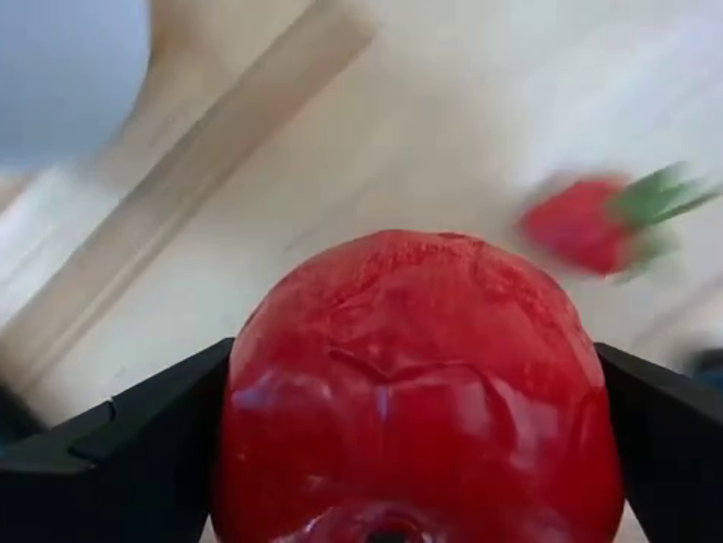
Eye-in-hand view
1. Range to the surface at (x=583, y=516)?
6.9 centimeters
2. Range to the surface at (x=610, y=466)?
7.5 centimeters
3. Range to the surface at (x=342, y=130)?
17.0 centimeters
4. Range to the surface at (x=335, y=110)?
16.9 centimeters
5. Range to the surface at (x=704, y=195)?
16.4 centimeters
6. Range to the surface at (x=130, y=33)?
14.3 centimeters
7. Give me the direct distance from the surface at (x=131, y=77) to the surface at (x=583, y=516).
16.2 centimeters
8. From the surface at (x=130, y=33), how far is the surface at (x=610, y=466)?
16.2 centimeters
